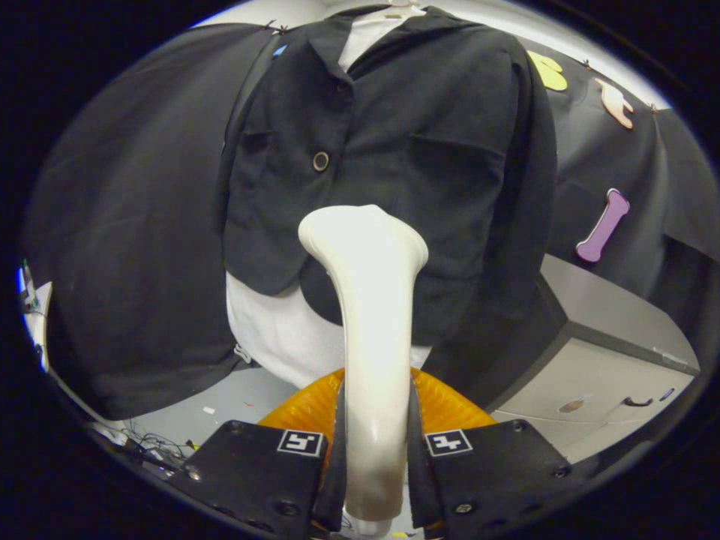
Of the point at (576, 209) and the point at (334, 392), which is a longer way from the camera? point at (576, 209)
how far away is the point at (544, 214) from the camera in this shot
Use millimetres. 202
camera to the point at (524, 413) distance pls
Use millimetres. 231
